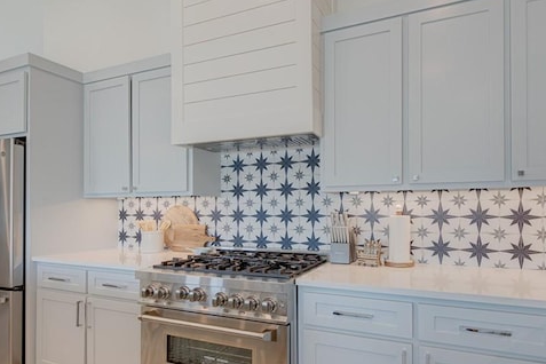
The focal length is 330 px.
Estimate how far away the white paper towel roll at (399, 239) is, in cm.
192.8
